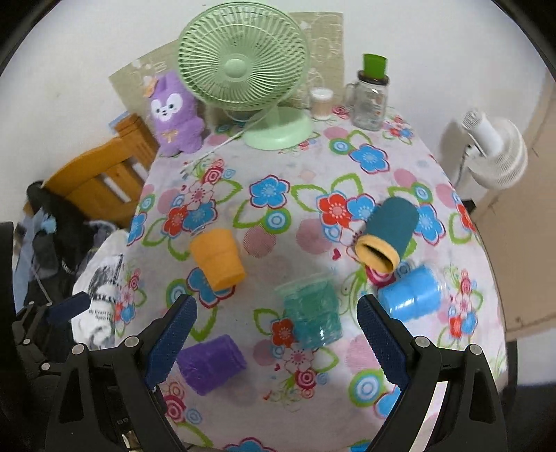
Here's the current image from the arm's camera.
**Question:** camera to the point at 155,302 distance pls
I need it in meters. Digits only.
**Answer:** 0.317

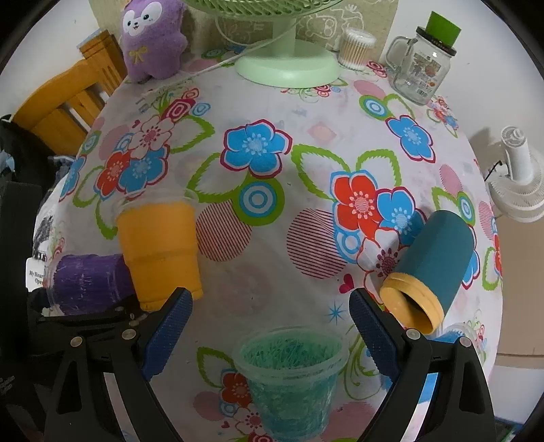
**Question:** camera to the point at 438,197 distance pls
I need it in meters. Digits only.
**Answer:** 0.198

